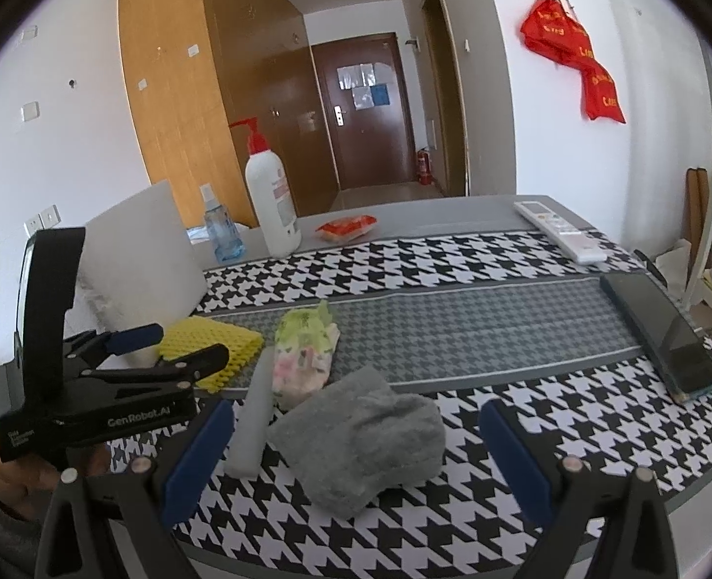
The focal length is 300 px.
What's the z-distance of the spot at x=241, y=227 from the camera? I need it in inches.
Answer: Approx. 56 in
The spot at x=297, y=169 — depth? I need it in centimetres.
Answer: Approx. 221 cm
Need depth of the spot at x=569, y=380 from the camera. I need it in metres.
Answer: Approx. 0.16 m
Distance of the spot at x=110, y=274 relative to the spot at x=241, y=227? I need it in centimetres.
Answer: Approx. 131 cm
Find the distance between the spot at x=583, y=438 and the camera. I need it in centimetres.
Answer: Approx. 12 cm
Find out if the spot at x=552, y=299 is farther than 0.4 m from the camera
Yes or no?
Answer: No
